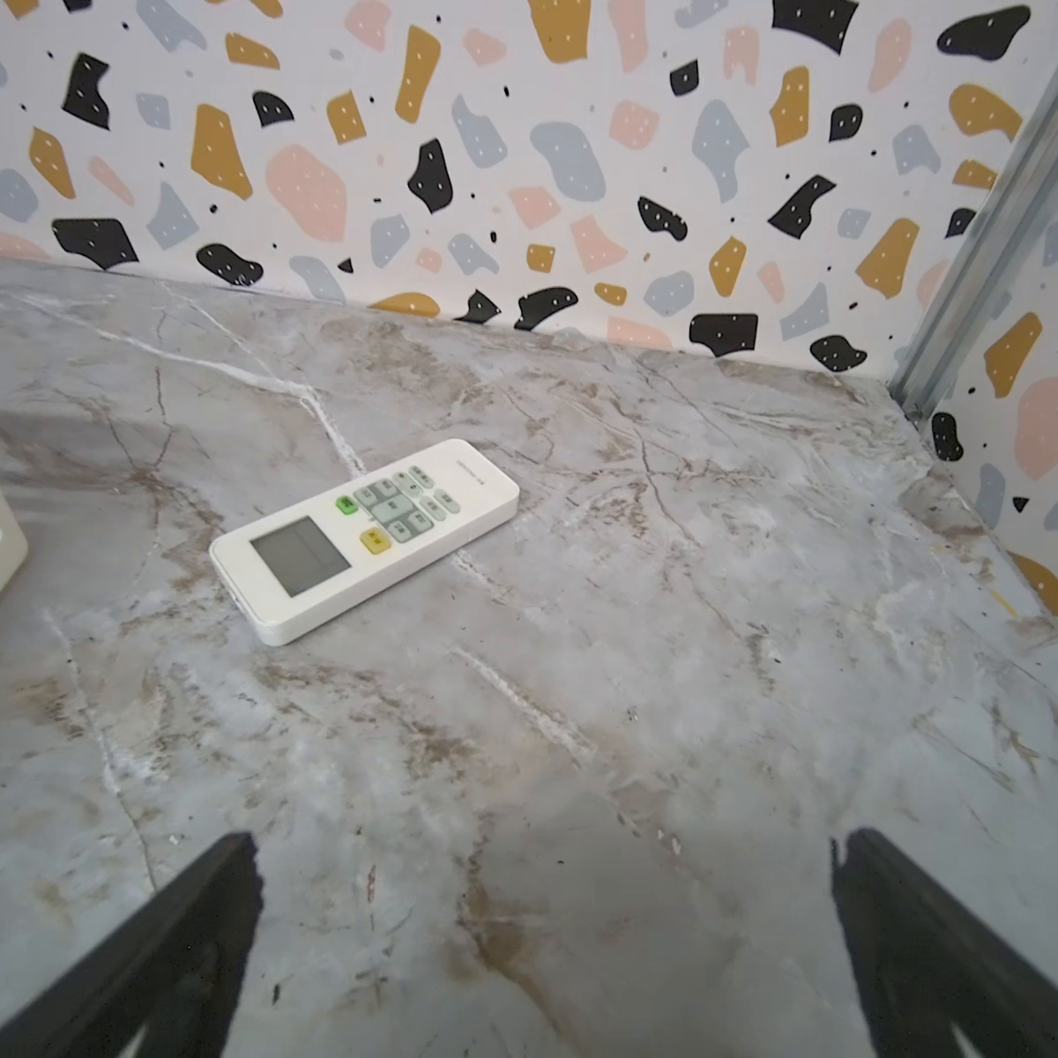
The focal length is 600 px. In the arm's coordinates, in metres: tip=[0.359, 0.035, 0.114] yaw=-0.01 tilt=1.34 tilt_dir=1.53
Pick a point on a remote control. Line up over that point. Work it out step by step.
Remote control: at (302, 563)
Where the gripper would land: (497, 1030)
Gap right in the image ~ -0.087 m
Gap up in the image ~ 0.136 m
Image right, in the arm's axes = (cos(yaw), sin(yaw)) = (cos(-0.01), sin(-0.01)) = (1.000, -0.010)
Image up, in the arm's axes = (-sin(yaw), cos(yaw)) = (0.010, 1.000)
Move = gap right * image right + gap up * image up = -0.087 * (1.000, -0.010) + 0.136 * (0.010, 1.000) = (-0.086, 0.137) m
Target = tip + move = (0.359, 0.035) + (-0.086, 0.137) = (0.273, 0.172) m
Length of the move = sqrt((-0.086)**2 + 0.137**2) = 0.162 m
Lined up to begin with (within 0.02 m)? 0.162 >= 0.02, so no
